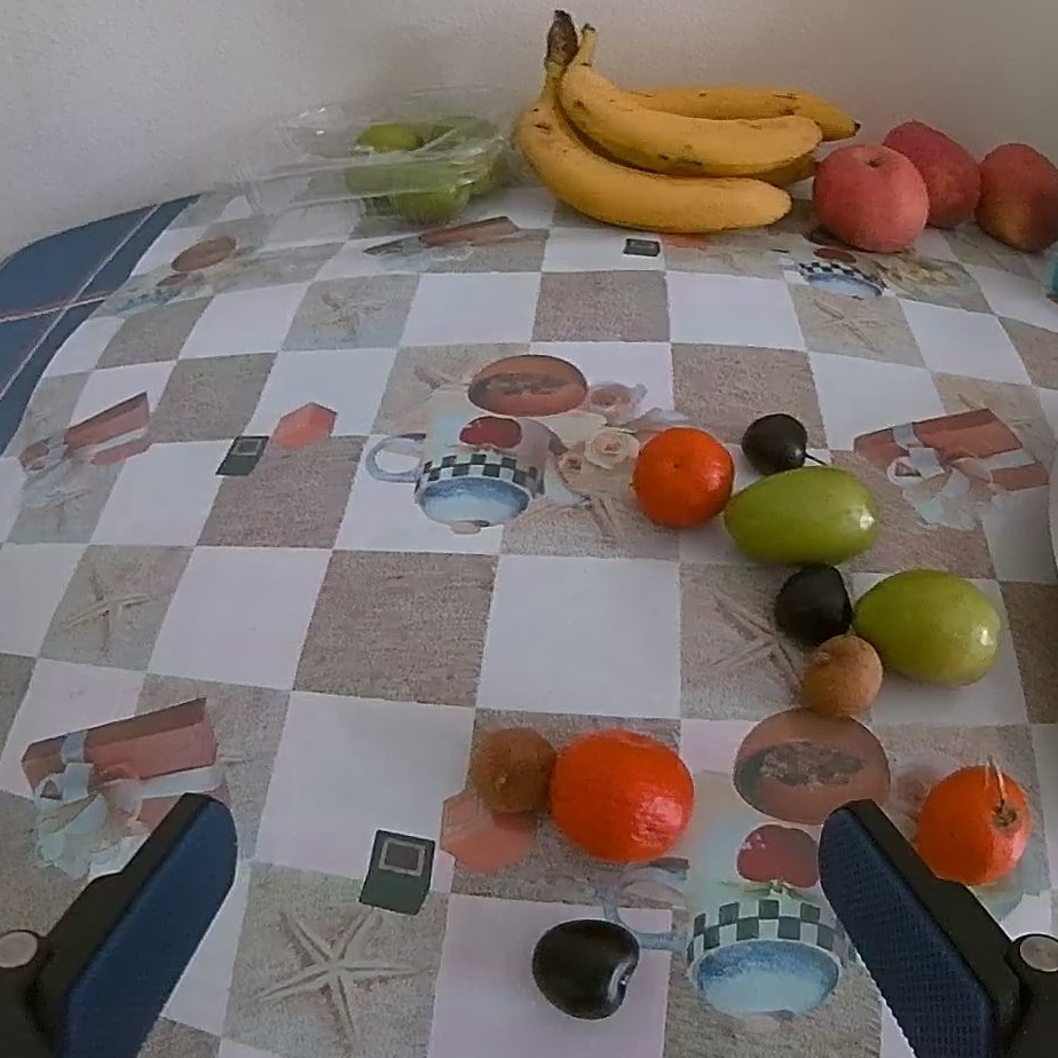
Shove the green fruit at (932, 626) toward the orange fruit at (621, 791): does it go left or right in this picture?
Left.
Dragging the green fruit at (932, 626) to the left in the image: toward the centre or away from the centre?
Toward the centre.
Reading the picture as a north-up map, is the orange fruit at (621, 791) further south than the green fruit at (932, 626)?
Yes.
